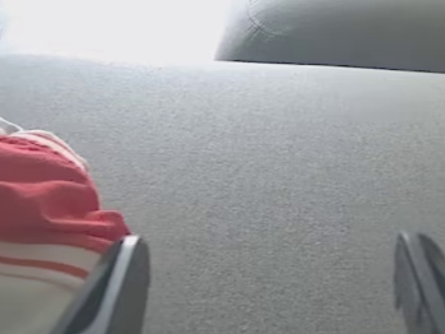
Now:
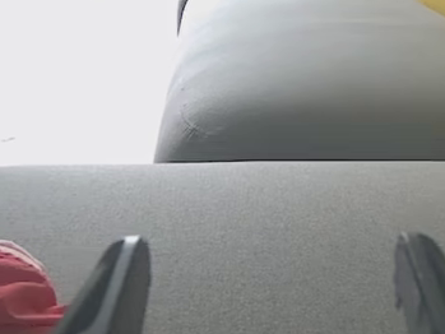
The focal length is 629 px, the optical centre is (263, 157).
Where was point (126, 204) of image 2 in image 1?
[183, 103]
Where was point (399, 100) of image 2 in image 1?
out of view
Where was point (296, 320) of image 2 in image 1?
[374, 249]
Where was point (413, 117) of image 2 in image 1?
out of view
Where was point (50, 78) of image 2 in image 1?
out of view
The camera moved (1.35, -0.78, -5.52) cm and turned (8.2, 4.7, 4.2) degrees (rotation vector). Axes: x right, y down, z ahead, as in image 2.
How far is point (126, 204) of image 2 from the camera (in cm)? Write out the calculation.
In image 1: (183, 103)
Lens distortion: small
Without the rotation = (183, 103) rotated by (-8.2, -4.7, -4.2) degrees = (130, 201)
Parallax in x = 130 − 126 = 4 px, too small to triangulate
Depth ≈ 45.7 cm
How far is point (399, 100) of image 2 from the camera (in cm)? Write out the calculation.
In image 1: out of view, so can't triangulate
Depth ≈ 77.0 cm
